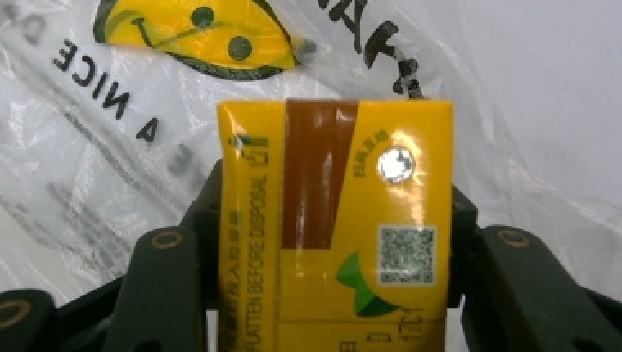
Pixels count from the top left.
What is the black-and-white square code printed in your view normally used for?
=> It is a QR code, scanned with a phone or reader to open a link or get information.
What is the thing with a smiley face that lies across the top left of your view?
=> It is a clear plastic bag with a yellow smiley face printed on it.
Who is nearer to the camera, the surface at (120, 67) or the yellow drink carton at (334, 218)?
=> yellow drink carton at (334, 218)
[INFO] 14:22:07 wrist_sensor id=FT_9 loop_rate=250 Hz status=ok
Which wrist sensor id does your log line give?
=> FT_9
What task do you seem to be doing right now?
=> Gripping a small yellow carton
